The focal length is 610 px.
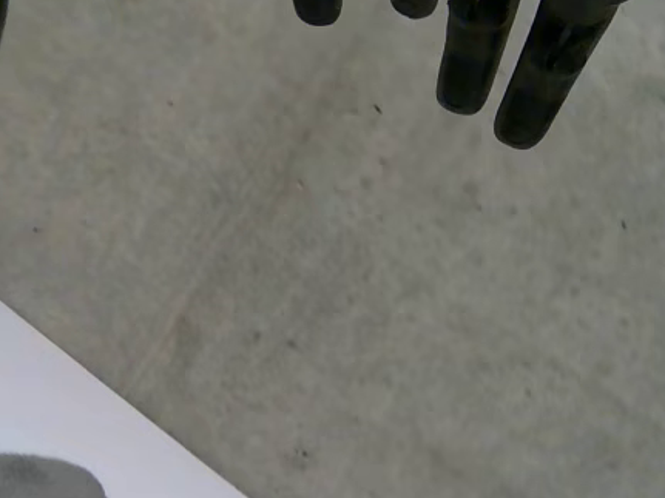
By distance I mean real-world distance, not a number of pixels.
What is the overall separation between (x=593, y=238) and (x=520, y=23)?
0.224m

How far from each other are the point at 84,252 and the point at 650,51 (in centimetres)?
63.1

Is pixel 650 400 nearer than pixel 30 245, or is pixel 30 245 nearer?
pixel 650 400

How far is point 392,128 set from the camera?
2.122 ft

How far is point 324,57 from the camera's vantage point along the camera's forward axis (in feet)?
2.188

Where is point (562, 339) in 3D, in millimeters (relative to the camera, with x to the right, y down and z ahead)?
(220, 88, 600)

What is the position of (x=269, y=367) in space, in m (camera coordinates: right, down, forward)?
(-0.069, 0.129, 0.651)

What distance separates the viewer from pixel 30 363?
0.631 metres

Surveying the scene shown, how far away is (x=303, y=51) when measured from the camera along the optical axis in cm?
67.2

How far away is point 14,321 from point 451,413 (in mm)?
510

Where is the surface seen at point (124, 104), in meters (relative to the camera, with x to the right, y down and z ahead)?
(-0.246, -0.171, 0.708)

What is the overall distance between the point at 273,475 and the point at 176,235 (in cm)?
28.8

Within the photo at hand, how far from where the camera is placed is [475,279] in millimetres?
619

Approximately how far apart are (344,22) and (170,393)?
1.480ft

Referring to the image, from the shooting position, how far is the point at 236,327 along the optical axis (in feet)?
2.171

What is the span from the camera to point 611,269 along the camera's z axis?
59.7 centimetres

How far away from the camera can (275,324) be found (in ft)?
2.143

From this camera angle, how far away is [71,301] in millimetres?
703

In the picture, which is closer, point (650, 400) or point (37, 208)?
point (650, 400)

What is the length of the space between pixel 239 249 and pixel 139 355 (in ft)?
0.564
